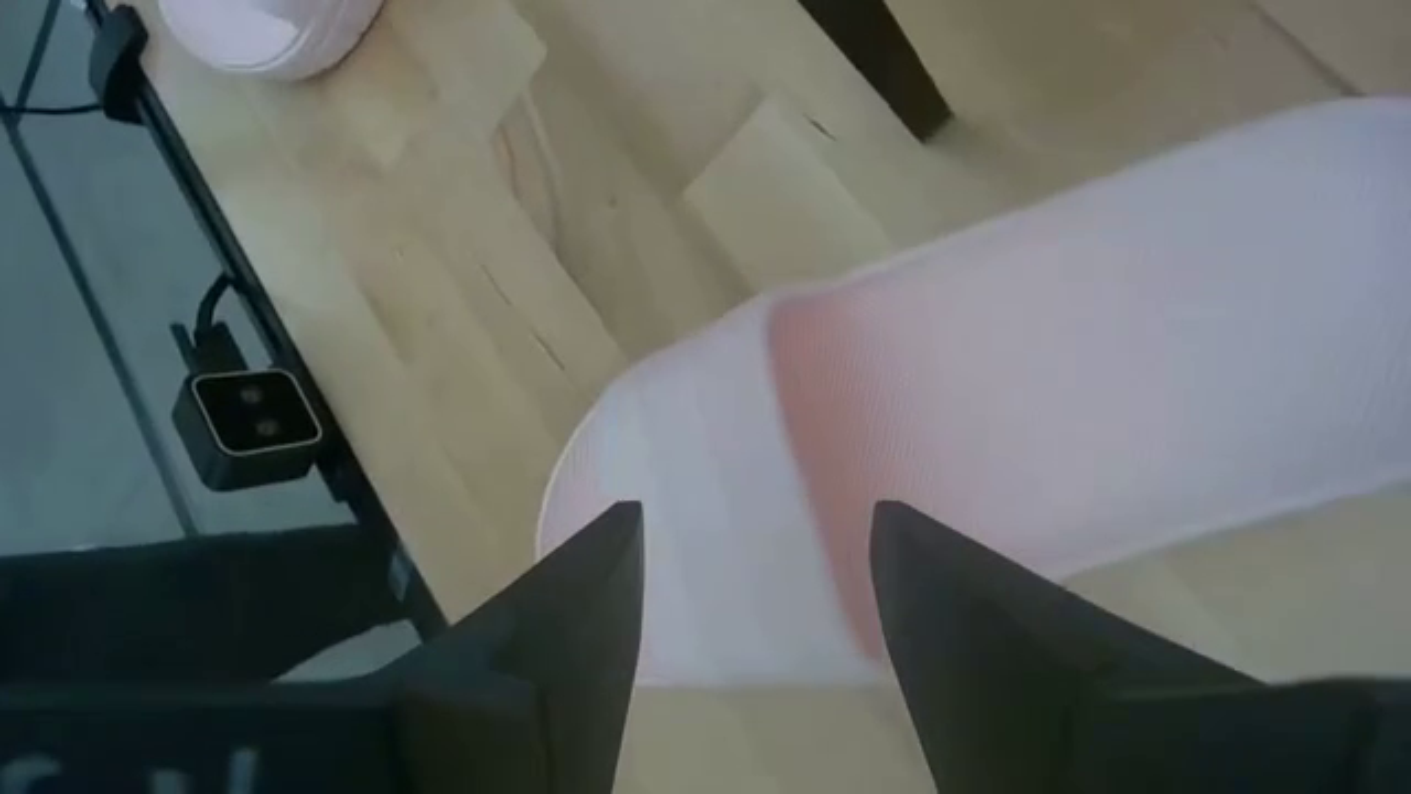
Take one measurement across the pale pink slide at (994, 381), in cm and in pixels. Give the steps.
Real size ~ 9.4 cm
Edges: (944, 239), (1063, 574)
Size in pixels = sqrt((1063 - 944)**2 + (574 - 239)**2) = 356 px
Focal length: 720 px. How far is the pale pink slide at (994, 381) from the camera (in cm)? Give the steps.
Distance from the camera = focal length * real size / size in pixels = 720 * 9.4 / 356 = 19.0 cm
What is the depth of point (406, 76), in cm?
30.0
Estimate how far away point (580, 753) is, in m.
0.07
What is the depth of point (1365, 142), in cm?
14.4
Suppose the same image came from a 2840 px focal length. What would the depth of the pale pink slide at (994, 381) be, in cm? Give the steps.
Distance from the camera = focal length * real size / size in pixels = 2840 * 9.4 / 356 = 75.0 cm
